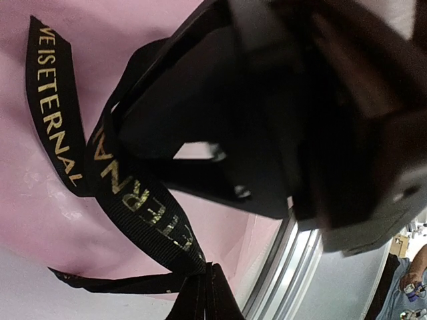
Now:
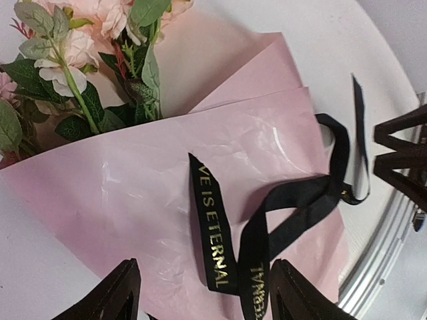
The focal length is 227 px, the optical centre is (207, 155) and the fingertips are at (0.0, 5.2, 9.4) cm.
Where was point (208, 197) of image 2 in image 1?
[47, 56]
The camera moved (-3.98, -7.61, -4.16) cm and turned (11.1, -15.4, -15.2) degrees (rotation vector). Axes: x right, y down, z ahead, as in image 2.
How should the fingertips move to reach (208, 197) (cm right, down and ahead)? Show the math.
Same point in image 1: (47, 56)
Lens distortion: too large to triangulate
Depth by eye ≈ 16.4 cm
Right of the camera = (x - centre x) * depth / focal length = (208 - 207) * 16.4 / 227 = 0.1 cm
Down from the camera = (y - centre y) * depth / focal length = (197 - 155) * 16.4 / 227 = 3.0 cm
Offset = (right, down, depth) - fingertips = (0.1, 3.0, 16.4) - (0.0, 5.2, 9.4) = (0.1, -2.2, 7.0) cm
Between the fingers? no
